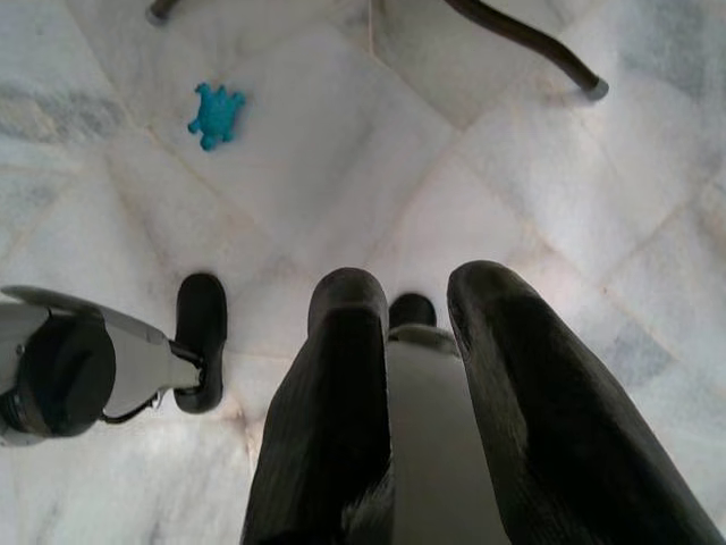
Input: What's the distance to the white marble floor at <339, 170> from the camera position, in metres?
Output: 0.630 metres.
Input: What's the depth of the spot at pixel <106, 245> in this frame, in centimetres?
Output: 65.6 centimetres.
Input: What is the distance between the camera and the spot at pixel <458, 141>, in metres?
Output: 0.620 metres.
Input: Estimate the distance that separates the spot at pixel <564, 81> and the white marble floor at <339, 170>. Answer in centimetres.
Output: 32.4 centimetres.
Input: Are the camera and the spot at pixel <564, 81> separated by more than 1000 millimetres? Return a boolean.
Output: False
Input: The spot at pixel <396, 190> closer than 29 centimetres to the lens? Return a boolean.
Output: False
